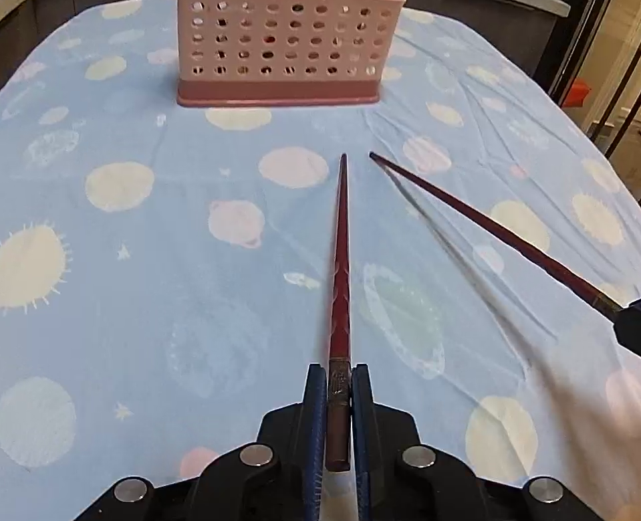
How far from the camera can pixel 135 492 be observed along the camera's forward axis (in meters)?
0.065

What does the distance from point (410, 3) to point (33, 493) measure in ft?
3.421

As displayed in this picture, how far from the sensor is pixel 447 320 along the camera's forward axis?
22.2 centimetres

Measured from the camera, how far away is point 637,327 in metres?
0.133

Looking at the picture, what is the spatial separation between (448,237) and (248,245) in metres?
0.129

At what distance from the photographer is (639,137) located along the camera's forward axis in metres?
2.322

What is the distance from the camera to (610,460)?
172mm

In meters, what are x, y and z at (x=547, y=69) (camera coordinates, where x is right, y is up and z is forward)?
(0.681, 0.587, 1.015)

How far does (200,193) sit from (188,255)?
0.051 meters

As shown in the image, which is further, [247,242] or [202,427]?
[247,242]

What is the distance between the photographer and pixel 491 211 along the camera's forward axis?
0.288 metres

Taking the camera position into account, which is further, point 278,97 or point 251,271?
point 278,97

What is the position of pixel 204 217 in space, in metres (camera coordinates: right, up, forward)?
(-0.071, 0.026, 0.245)

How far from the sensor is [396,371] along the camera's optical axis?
0.651 ft

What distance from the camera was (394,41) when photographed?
1.571ft

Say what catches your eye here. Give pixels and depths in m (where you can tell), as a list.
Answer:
- dark red chopstick [339, 276]
- pink perforated utensil holder [281, 29]: 0.284 m
- blue tablecloth [70, 303]: 0.195 m

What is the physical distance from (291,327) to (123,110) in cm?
24.5

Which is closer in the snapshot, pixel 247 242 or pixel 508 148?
pixel 247 242
